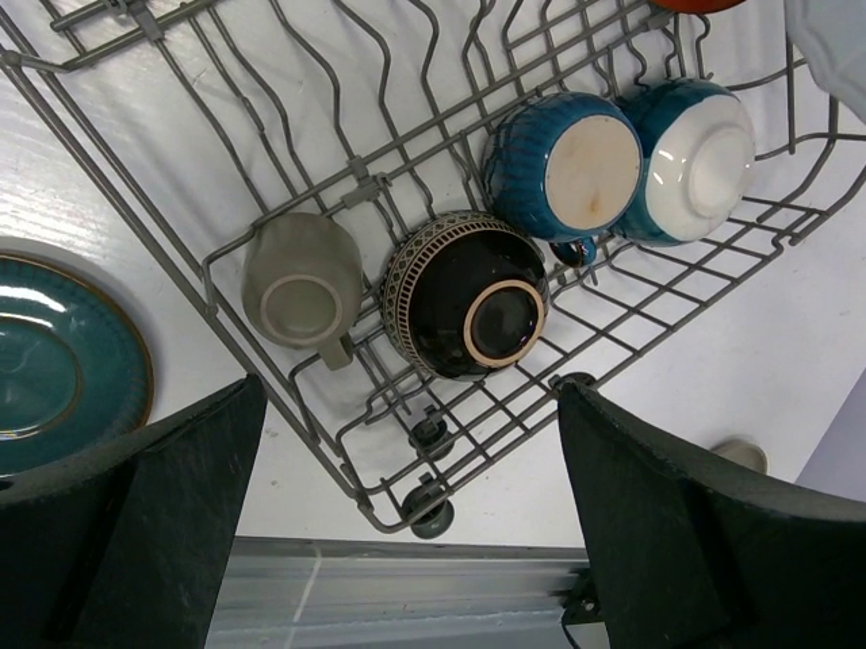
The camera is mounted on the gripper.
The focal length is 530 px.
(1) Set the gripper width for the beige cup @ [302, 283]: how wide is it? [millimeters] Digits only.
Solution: 58
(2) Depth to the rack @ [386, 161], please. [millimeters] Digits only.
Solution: 313
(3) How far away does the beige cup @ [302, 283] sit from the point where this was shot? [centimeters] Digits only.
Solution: 25.7
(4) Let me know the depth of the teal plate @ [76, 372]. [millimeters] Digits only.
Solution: 279
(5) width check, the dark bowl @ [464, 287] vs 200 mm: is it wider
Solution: no
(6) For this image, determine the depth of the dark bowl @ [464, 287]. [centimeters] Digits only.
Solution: 29.6
